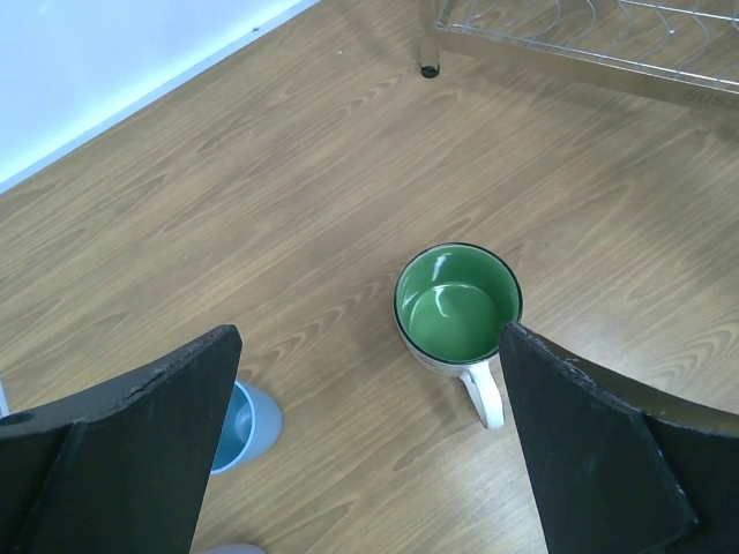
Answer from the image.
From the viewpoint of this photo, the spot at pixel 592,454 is 8.6 cm away.
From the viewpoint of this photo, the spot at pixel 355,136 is 54.7 cm away.
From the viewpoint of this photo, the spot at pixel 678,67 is 50.6 cm away.
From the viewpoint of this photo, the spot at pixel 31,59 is 52.4 cm away.
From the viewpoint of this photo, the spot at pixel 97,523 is 7.4 cm away.
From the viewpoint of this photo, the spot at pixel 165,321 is 50.9 cm away.
